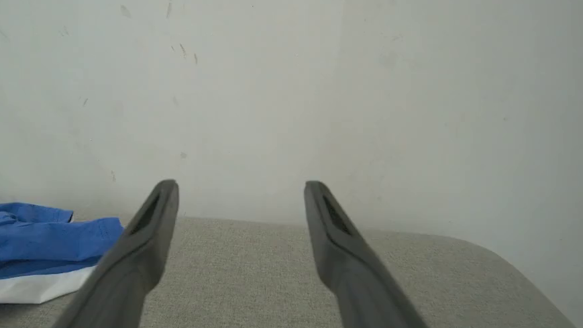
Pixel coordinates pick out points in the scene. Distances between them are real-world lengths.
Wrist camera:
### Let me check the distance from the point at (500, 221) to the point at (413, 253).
Best guess: 0.239 m.

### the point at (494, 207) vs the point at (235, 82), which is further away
I'd go with the point at (494, 207).

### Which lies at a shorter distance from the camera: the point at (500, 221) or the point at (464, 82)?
The point at (464, 82) is closer.

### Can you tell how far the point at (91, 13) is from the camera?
I'd estimate 0.410 m.

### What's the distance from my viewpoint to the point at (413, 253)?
0.418 m or so.

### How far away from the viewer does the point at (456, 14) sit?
0.443 m from the camera.

